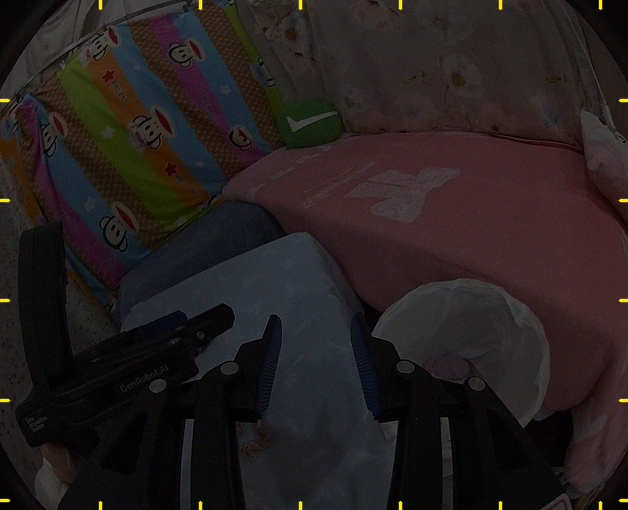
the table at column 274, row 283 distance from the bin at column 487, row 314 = 0.401 meters
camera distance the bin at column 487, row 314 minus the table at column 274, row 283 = -0.190 meters
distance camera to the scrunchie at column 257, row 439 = 0.245 meters
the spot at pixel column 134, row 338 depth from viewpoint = 0.149 meters
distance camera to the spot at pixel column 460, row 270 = 0.334 meters
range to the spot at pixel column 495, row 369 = 0.311 meters
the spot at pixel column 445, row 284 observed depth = 0.323 meters
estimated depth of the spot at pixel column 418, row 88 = 0.708 meters
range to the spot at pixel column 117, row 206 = 0.781 meters
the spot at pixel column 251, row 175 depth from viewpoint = 1.080 meters
